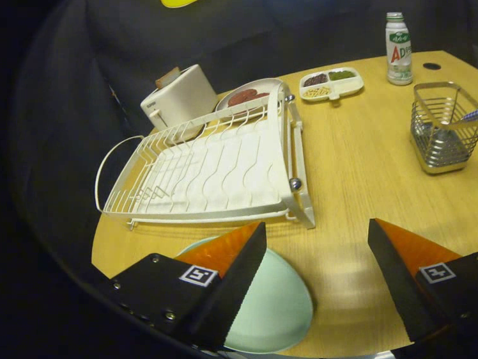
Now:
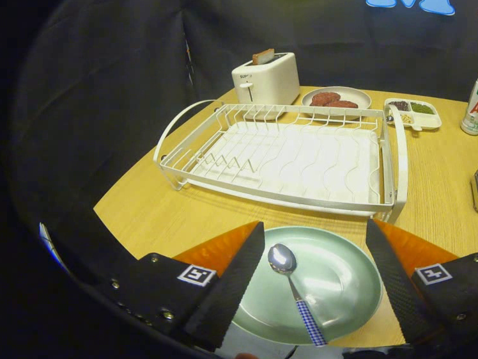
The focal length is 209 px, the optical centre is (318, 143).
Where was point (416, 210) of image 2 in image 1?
[345, 193]
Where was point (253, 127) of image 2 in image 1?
[176, 150]
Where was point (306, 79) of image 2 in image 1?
[222, 85]
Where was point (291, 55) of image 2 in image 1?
[194, 68]
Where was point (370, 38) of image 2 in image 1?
[272, 24]
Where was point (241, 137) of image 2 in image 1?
[168, 164]
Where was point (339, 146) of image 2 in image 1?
[253, 144]
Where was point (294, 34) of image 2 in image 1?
[201, 44]
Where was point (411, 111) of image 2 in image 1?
[329, 81]
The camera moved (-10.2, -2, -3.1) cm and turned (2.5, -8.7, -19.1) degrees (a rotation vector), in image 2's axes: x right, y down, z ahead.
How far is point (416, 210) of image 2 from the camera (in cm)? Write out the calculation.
Match in image 1: (345, 193)
Lens distortion: too large to triangulate
Depth by eye ~ 27.8 cm
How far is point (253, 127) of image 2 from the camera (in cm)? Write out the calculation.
Match in image 1: (176, 150)
Lens distortion: too large to triangulate
Depth by eye ~ 50.5 cm
